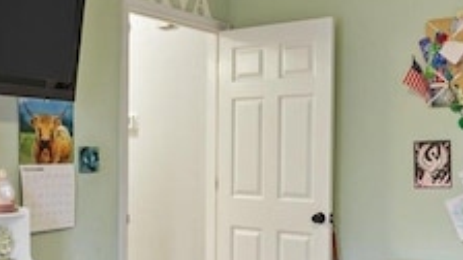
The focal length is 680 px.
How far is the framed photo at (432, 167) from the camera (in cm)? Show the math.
Edge pixels: (432, 139), (432, 189)
True size: about 26.0 cm
Size in pixels = 189 - 139 = 50 px
Depth = focal length * true size / size in pixels = 680 * 26.0 / 50 = 353.6 cm
